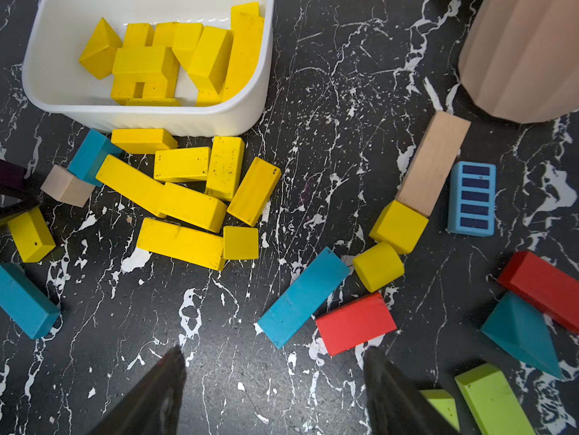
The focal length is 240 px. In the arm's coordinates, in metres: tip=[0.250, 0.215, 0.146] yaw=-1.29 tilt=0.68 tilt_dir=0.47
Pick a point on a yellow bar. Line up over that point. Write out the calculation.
Yellow bar: pixel (185, 243)
Spot straight below the gripper: (297, 312)
Offset right in the picture ≈ -0.110 m
Offset up in the picture ≈ 0.057 m
Picture right, in the arm's axes = (cos(yaw), sin(yaw)) = (cos(-1.29), sin(-1.29)) = (0.277, -0.961)
Picture up, in the arm's axes = (-sin(yaw), cos(yaw)) = (0.961, 0.277)
Move = offset right * picture right + offset up * picture up = -0.110 * (0.277, -0.961) + 0.057 * (0.961, 0.277) = (0.024, 0.121) m
New position = tip + move = (0.250, 0.215) + (0.024, 0.121) = (0.274, 0.336) m
Distance to move = sqrt(0.024^2 + 0.121^2) = 0.123 m
Lined up before moving (within 0.02 m)? 0.123 >= 0.02, so no
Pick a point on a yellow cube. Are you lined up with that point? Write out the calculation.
Yellow cube: pixel (399, 227)
Spot straight below the gripper: (297, 312)
Offset right in the picture ≈ 0.083 m
Offset up in the picture ≈ 0.065 m
Picture right, in the arm's axes = (cos(yaw), sin(yaw)) = (cos(-1.29), sin(-1.29)) = (0.277, -0.961)
Picture up, in the arm's axes = (-sin(yaw), cos(yaw)) = (0.961, 0.277)
Move = offset right * picture right + offset up * picture up = 0.083 * (0.277, -0.961) + 0.065 * (0.961, 0.277) = (0.085, -0.062) m
New position = tip + move = (0.250, 0.215) + (0.085, -0.062) = (0.335, 0.153) m
Distance to move = sqrt(0.085^2 + (-0.062)^2) = 0.105 m
Lined up (within 0.02 m)? 0.105 >= 0.02, so no
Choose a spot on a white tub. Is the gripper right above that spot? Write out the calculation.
White tub: pixel (59, 85)
Spot straight below the gripper: (297, 312)
Offset right in the picture ≈ -0.247 m
Offset up in the picture ≈ 0.211 m
Picture right, in the arm's axes = (cos(yaw), sin(yaw)) = (cos(-1.29), sin(-1.29)) = (0.277, -0.961)
Picture up, in the arm's axes = (-sin(yaw), cos(yaw)) = (0.961, 0.277)
Move = offset right * picture right + offset up * picture up = -0.247 * (0.277, -0.961) + 0.211 * (0.961, 0.277) = (0.134, 0.296) m
New position = tip + move = (0.250, 0.215) + (0.134, 0.296) = (0.384, 0.511) m
Distance to move = sqrt(0.134^2 + 0.296^2) = 0.325 m
Lined up (within 0.02 m)? 0.325 >= 0.02, so no
